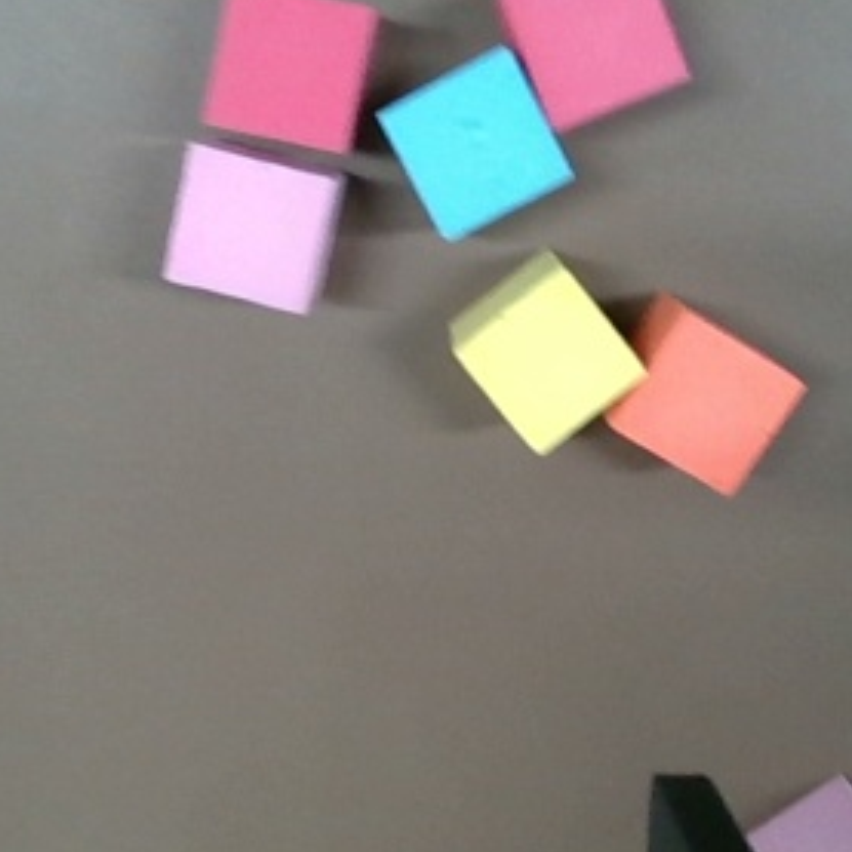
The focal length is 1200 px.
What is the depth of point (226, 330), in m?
0.573
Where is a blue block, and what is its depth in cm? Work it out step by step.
Pixel: (472, 146)
Opposite edges: (441, 79), (512, 211)
Size in the image = sqrt((512 - 441)^2 + (211 - 79)^2) = 150 px
Physical size: about 6.1 cm
Depth = focal length * physical size / size in the image = 1200 * 6.1 / 150 = 48.8 cm
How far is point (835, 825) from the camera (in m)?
0.586
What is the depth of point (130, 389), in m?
0.581
